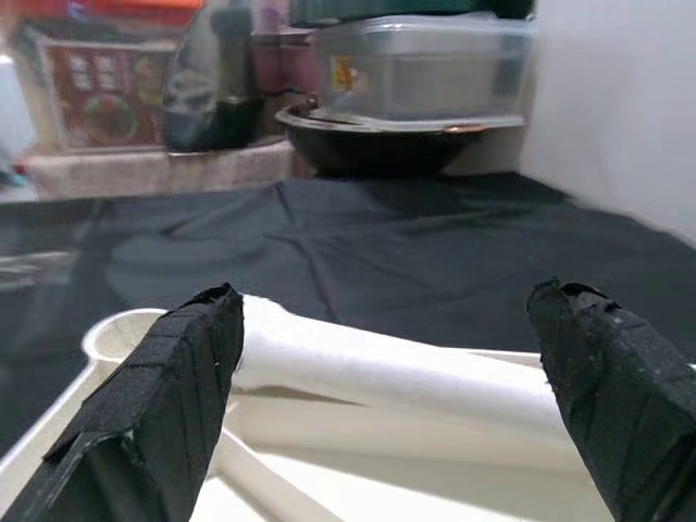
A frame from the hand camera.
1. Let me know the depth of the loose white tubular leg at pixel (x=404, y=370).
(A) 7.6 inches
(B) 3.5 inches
(A)
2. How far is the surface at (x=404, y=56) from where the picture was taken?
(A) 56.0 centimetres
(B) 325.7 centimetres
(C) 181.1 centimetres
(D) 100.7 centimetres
(A)
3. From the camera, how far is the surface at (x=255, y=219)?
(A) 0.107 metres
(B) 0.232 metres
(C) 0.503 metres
(C)
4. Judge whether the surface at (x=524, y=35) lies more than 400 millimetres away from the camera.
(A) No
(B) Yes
(B)
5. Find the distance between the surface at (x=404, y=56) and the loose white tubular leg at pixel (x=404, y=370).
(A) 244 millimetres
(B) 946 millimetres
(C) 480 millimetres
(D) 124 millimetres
(C)
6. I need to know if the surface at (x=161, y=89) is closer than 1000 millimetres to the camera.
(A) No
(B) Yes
(B)
